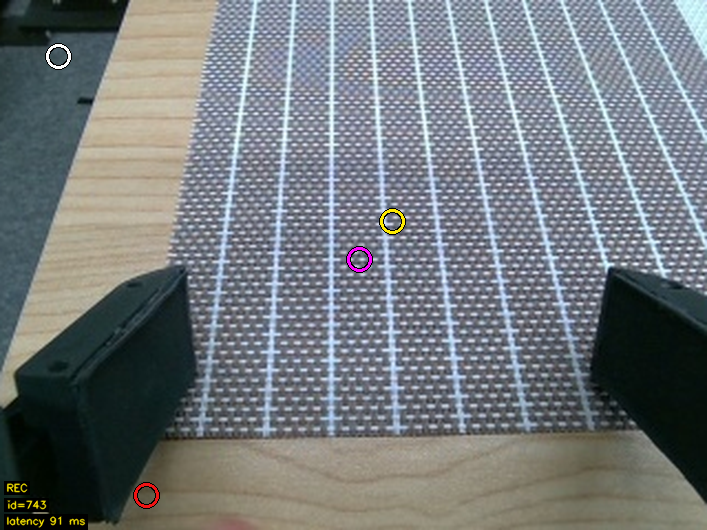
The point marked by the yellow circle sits 116 mm from the camera.
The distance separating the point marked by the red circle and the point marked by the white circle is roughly 1399 mm.
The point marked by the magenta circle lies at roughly 111 mm from the camera.
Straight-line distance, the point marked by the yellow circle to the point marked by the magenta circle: 13 mm.
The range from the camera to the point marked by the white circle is 1170 mm.
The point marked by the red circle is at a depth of 88 mm.
